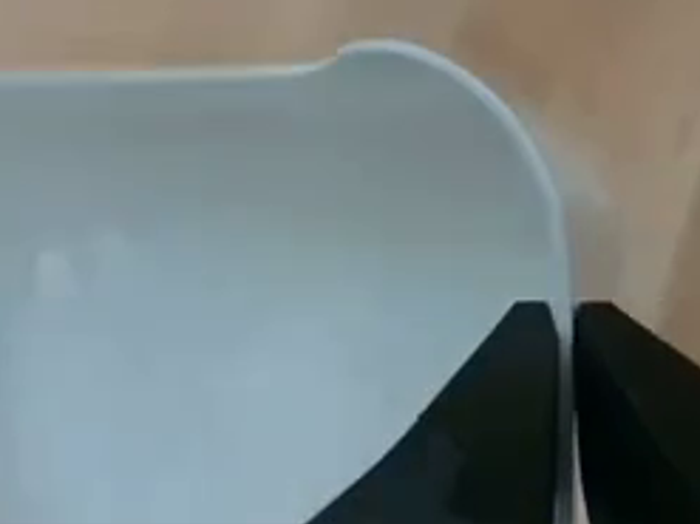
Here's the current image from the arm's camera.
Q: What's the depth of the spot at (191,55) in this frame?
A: approximately 26.8 centimeters
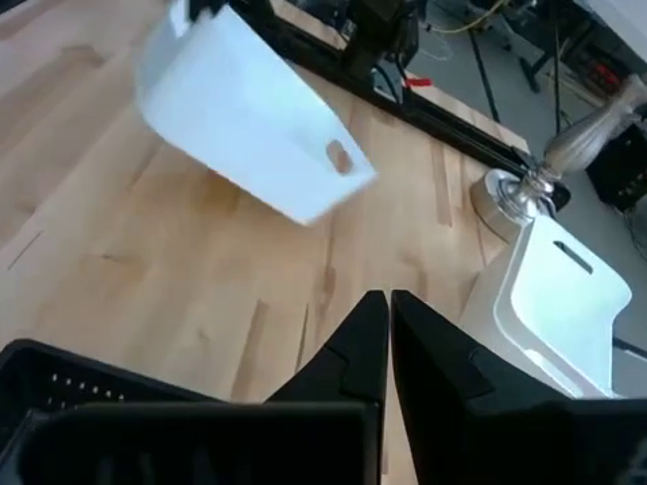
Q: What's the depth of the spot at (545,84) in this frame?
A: approximately 398.4 centimeters
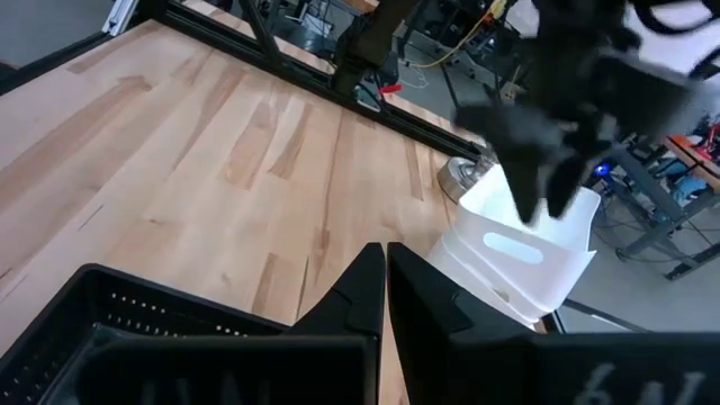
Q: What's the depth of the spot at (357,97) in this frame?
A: approximately 73.3 centimeters
